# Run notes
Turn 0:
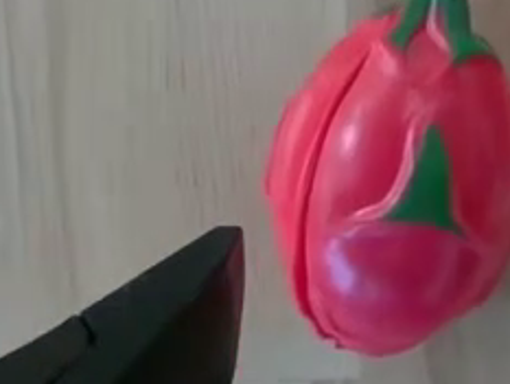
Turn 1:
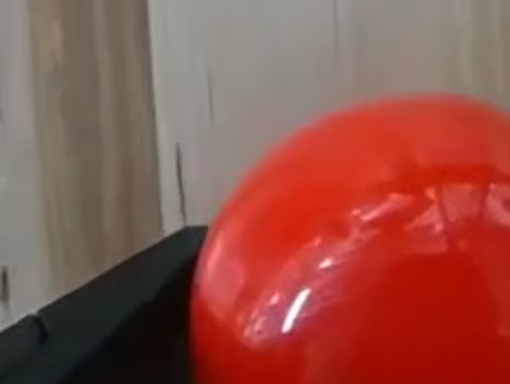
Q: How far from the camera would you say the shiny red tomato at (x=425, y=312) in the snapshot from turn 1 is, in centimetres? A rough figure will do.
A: 7
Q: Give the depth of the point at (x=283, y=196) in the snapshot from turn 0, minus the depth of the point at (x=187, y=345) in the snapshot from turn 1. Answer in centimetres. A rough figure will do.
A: 3
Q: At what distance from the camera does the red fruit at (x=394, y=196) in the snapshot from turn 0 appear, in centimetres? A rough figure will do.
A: 11
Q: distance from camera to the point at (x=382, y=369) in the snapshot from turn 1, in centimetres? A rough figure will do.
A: 7
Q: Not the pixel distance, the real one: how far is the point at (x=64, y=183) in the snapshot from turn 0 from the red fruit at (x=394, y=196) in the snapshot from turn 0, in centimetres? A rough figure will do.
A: 8
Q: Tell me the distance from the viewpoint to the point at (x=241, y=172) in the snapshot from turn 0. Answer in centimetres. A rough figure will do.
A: 16
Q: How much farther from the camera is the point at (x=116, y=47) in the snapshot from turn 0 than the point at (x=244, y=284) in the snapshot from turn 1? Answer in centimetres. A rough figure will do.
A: 8
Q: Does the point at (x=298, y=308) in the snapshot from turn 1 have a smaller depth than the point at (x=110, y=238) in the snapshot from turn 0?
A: Yep
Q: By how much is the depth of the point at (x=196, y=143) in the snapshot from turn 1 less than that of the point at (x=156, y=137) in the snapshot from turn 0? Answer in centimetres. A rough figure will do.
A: 5
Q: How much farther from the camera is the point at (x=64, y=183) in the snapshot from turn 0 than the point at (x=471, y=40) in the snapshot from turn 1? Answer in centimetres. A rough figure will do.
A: 6
